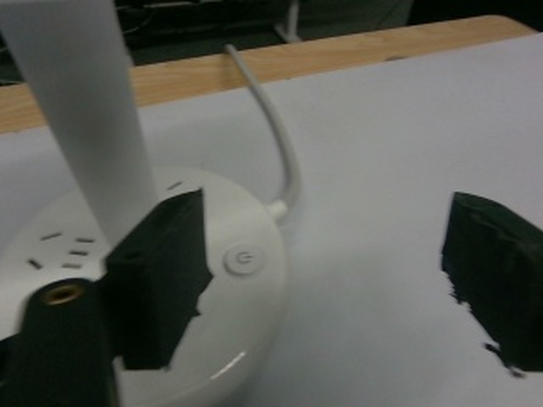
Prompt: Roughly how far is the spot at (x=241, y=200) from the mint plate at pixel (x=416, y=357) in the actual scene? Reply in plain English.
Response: I can't answer that: there isn't a mint plate in the photo.

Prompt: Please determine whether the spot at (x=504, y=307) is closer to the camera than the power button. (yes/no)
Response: Yes

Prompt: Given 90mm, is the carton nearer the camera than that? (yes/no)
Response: This photo doesn't show any carton.

